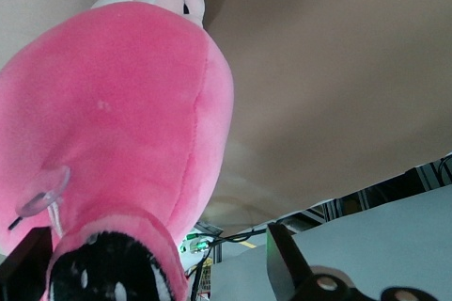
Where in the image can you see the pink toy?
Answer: x=107, y=127
